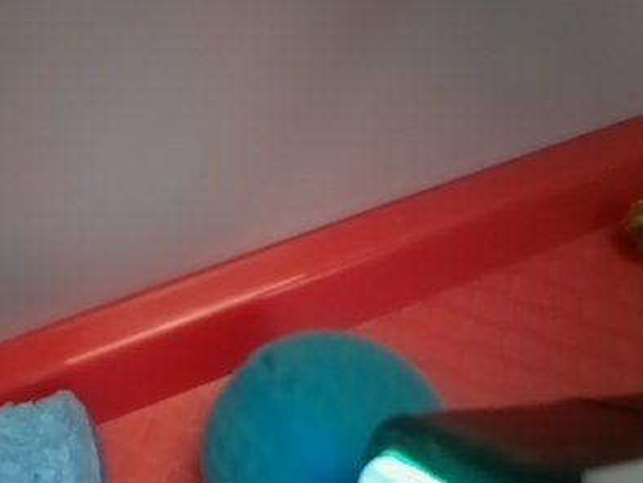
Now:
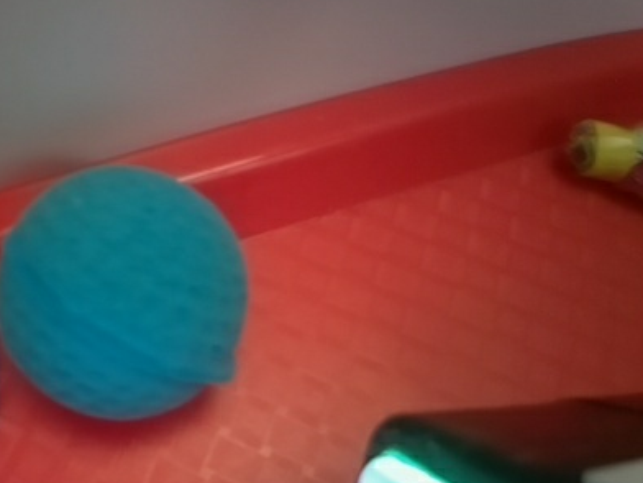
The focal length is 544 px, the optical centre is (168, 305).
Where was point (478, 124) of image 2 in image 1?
[543, 211]
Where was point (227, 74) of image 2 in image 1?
[312, 189]
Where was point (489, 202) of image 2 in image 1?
[559, 284]
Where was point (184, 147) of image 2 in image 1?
[273, 255]
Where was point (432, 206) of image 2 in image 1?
[506, 292]
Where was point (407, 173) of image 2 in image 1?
[480, 262]
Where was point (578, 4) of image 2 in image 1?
[626, 89]
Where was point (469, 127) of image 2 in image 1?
[536, 215]
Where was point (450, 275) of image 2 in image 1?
[532, 360]
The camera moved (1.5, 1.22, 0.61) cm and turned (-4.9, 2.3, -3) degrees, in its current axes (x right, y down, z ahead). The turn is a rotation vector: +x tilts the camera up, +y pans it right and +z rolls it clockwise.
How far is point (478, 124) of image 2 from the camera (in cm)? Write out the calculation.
Match in image 1: (543, 211)
Lens distortion: too large to triangulate
Depth by eye: about 11.4 cm
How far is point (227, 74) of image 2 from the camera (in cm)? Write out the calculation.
Match in image 1: (312, 189)
Lens distortion: small
Without the rotation = (312, 189) rotated by (4.9, -2.3, 3) degrees = (299, 148)
Shift in y = 148 - 74 = 74 px
Pixels from centre = 148 - 305 = -157 px
Depth = (focal length * move down - pixels from centre * move ahead) / shift = (544 * 1.22 - (-157) * 0.61) / 74 = (663.68 - (-95.77)) / 74 = 759.45 / 74 = 10.3 cm
